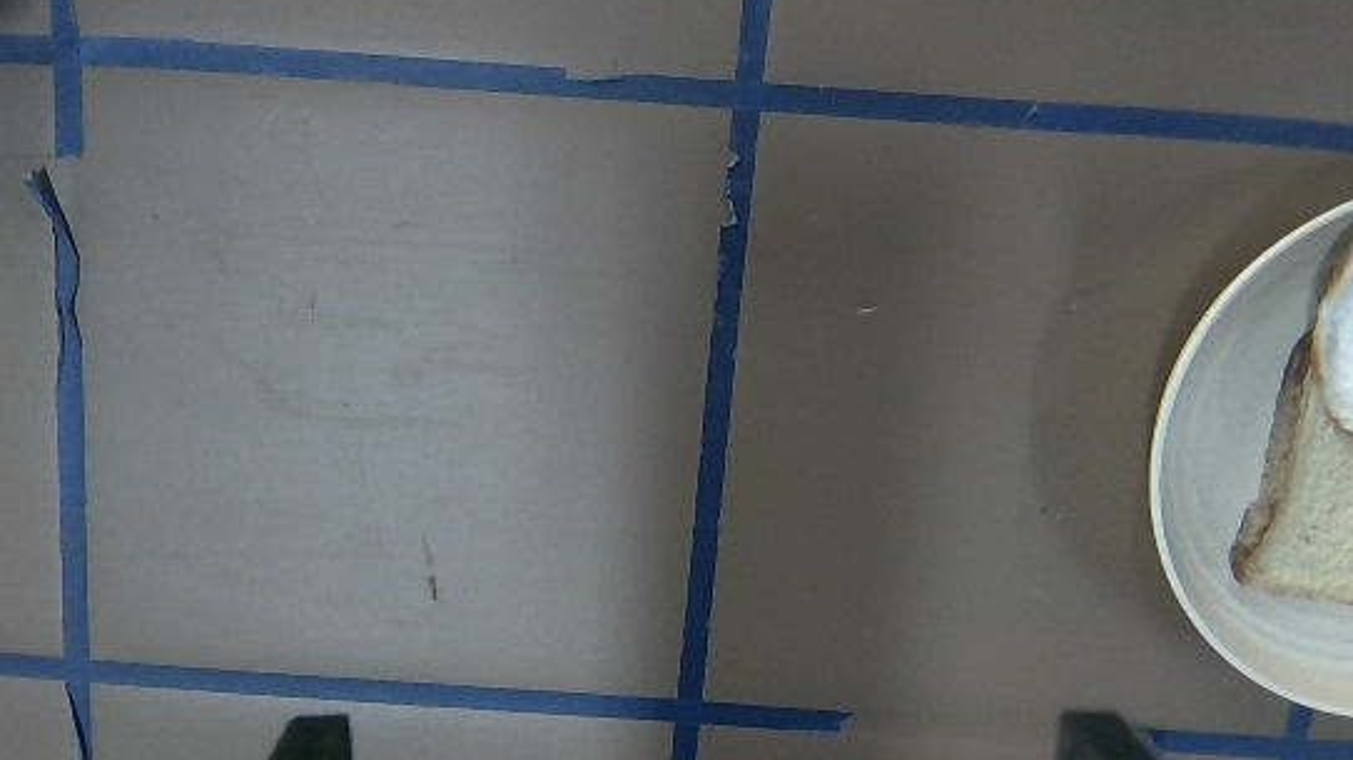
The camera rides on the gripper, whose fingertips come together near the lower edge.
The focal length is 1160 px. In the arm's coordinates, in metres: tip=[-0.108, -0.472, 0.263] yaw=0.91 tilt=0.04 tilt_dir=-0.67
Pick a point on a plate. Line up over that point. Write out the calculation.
Plate: at (1326, 654)
Where the gripper would land: (643, 373)
Error right in the image ~ 0.257 m
Error up in the image ~ -0.114 m
Image right, in the arm's axes = (cos(yaw), sin(yaw)) = (cos(0.91), sin(0.91)) = (0.614, 0.790)
Image up, in the arm's axes = (-sin(yaw), cos(yaw)) = (-0.790, 0.614)
Move = error right * image right + error up * image up = 0.257 * (0.614, 0.790) + (-0.114) * (-0.790, 0.614) = (0.248, 0.133) m
Goal = tip + move = (-0.108, -0.472) + (0.248, 0.133) = (0.140, -0.339) m
Length of the move = sqrt(0.248**2 + 0.133**2) = 0.281 m
Lined up to begin with (within 0.02 m)? 0.281 >= 0.02, so no
